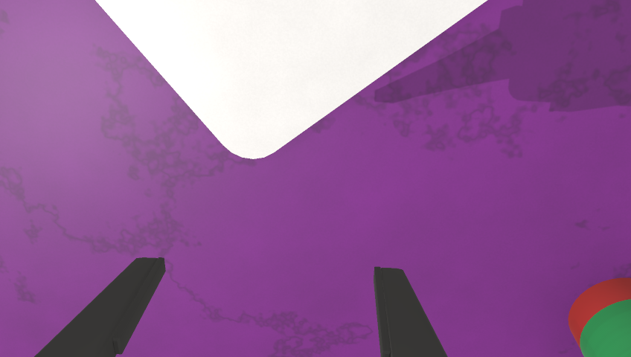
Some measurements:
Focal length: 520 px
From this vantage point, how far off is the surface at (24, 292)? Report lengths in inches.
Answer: 10.6 in
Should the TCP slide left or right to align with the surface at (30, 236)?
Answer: left
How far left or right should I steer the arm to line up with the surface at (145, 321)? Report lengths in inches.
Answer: left by 3.2 in
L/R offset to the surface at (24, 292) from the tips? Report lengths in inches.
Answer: left by 5.6 in
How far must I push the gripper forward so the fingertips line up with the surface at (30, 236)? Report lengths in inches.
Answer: 3.8 in
